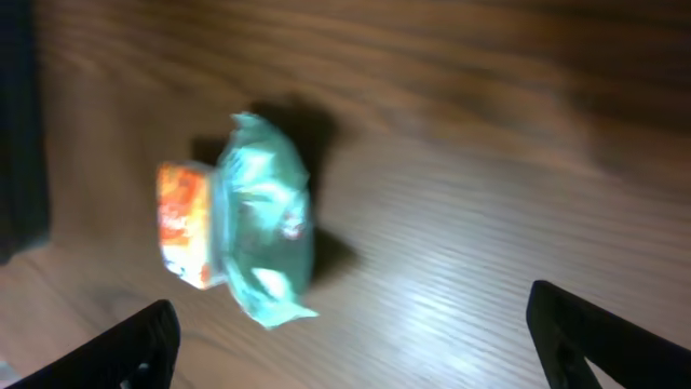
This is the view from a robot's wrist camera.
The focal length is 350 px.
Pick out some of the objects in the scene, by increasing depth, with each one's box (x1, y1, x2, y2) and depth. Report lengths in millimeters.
green wrapped candy: [214, 113, 317, 328]; 184 mm
orange and white packet: [157, 162, 225, 290]; 211 mm

